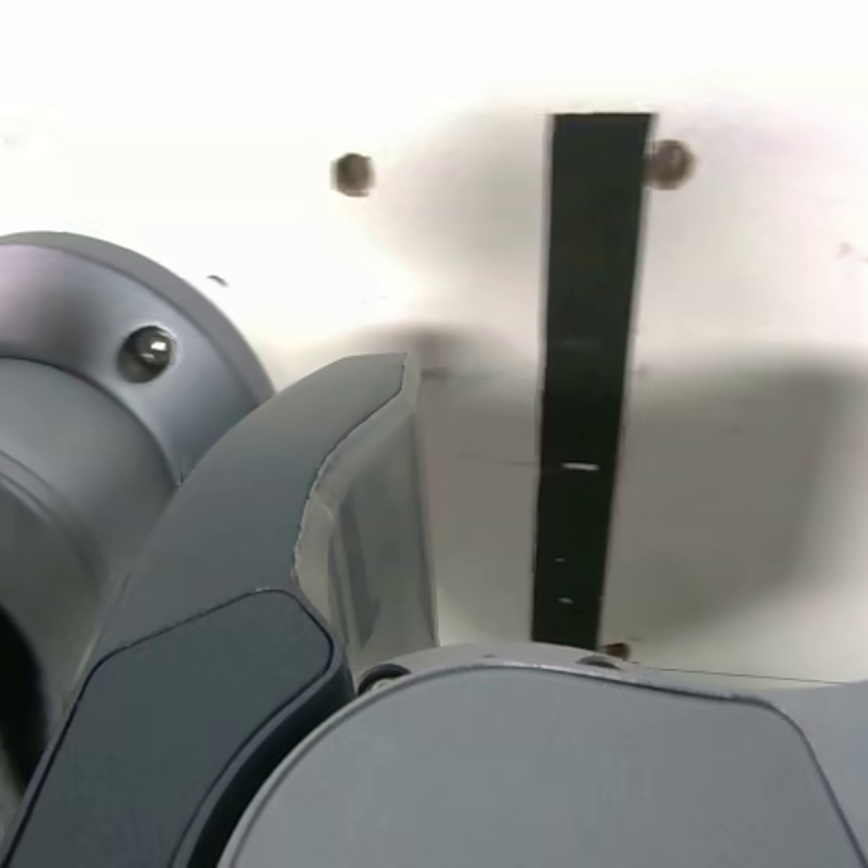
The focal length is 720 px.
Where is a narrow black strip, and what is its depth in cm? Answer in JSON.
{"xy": [598, 150], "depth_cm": 14.3}
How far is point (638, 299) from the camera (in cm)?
15.7
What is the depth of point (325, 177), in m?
0.15
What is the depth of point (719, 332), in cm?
15.8
